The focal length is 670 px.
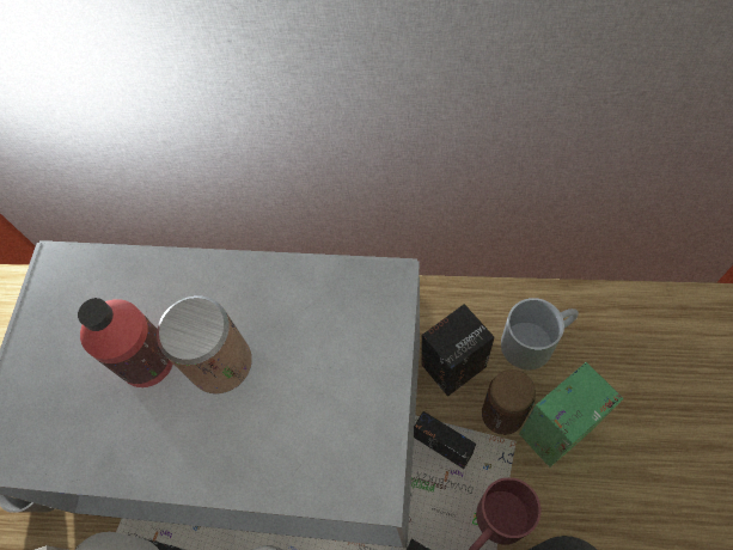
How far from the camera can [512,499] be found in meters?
0.94

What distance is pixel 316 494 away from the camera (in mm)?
690

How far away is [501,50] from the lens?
0.97 m

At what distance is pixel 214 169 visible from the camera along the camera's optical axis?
1.29 metres

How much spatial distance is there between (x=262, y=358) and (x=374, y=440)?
15.9 centimetres

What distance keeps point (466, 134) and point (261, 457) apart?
0.68m

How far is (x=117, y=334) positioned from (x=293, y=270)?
227 millimetres

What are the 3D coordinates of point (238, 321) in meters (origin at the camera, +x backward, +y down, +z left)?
(-0.783, 0.054, 0.151)

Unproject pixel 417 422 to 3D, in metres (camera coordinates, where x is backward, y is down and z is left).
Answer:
(-0.926, 0.204, -0.071)

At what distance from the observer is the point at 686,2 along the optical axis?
0.88m

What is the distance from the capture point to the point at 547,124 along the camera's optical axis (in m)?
1.12

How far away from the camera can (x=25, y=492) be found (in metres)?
0.85

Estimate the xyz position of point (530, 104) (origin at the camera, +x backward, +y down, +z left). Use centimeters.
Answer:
(-107.4, -27.2, -26.2)

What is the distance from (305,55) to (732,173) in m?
0.79

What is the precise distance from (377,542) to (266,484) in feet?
0.97

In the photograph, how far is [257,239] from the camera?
1543 mm

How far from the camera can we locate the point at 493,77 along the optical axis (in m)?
1.02
